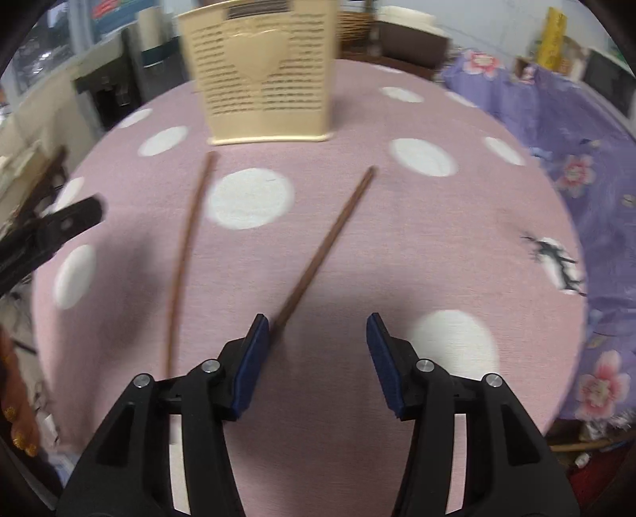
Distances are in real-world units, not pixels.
[INFO] distance from the spot at pixel column 311, row 381 to the spot at pixel column 200, row 197: 17.0 centimeters.
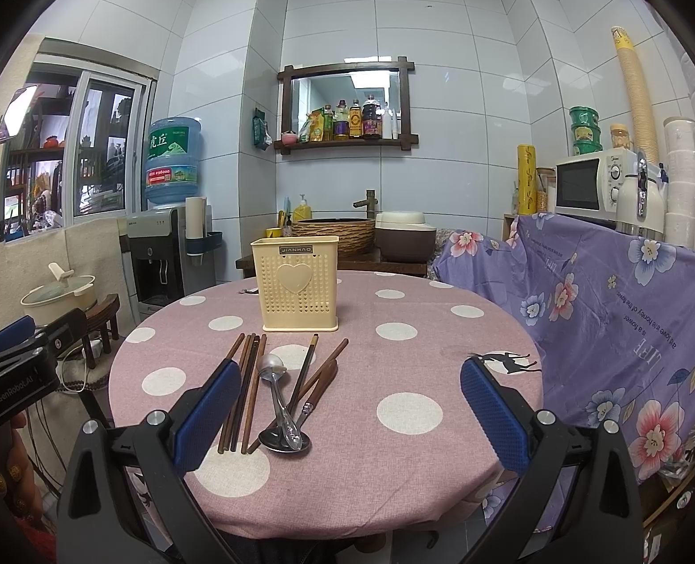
[INFO] distance from the spot at pixel column 153, row 179 to the spot at pixel column 297, row 367: 107.3 centimeters.
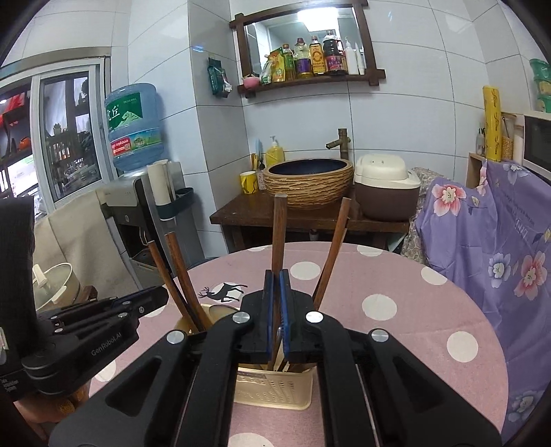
[INFO] distance from the spot at pixel column 189, row 236 to the spot at pixel column 221, row 233: 17.3 centimeters.
